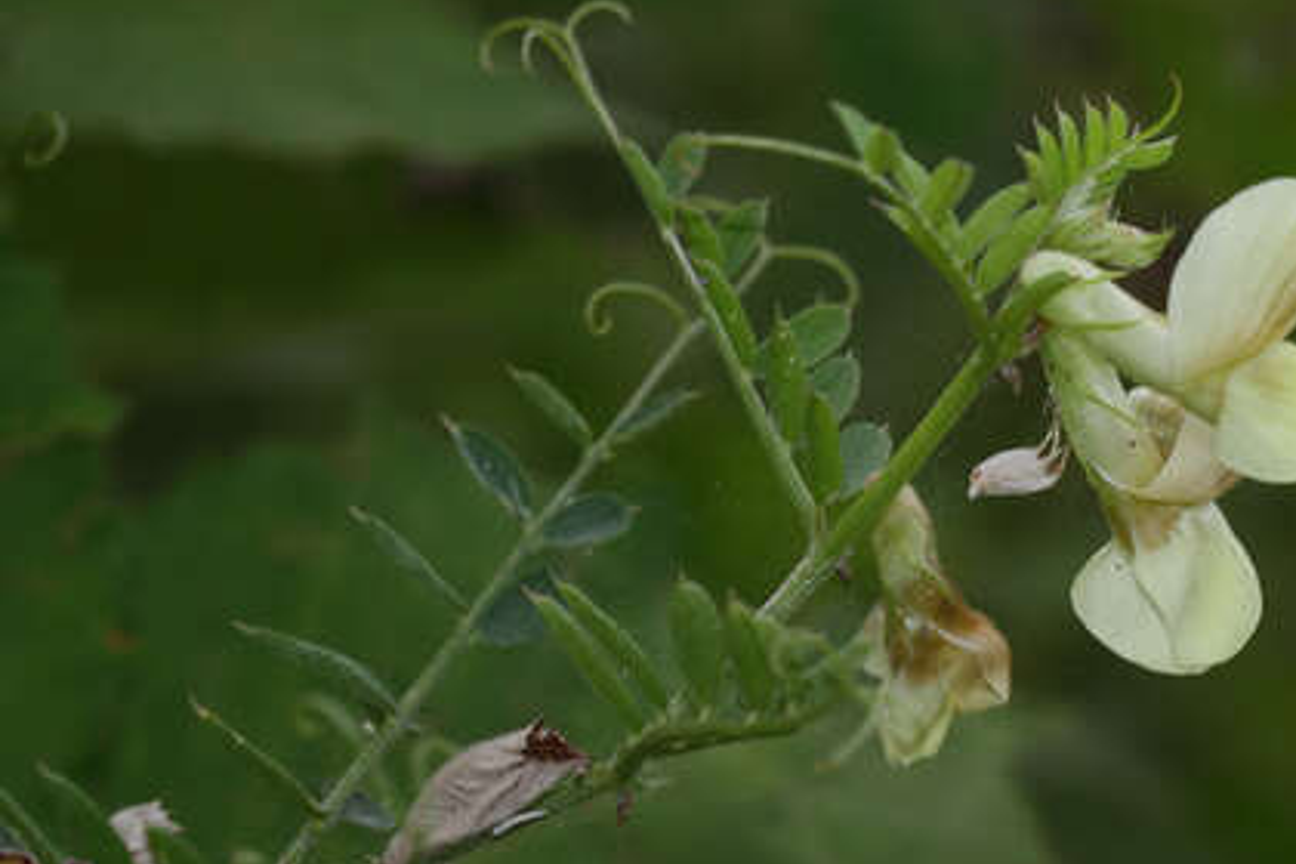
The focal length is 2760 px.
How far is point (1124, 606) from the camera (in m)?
0.189
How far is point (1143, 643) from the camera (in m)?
0.187
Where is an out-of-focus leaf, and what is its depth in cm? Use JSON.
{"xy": [97, 840], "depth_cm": 17.8}
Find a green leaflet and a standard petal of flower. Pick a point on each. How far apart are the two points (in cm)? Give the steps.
Green leaflet: pixel (325, 664), depth ≈ 18.7 cm
Standard petal of flower: pixel (1257, 270), depth ≈ 18.3 cm
Difference across the image ≈ 6.8 cm
Depth difference = 18.7 - 18.3 = 0.4 cm
Total distance = √(difference across the image² + depth difference²) = √(6.8² + 0.4²) = 6.8 cm
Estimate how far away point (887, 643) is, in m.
0.193
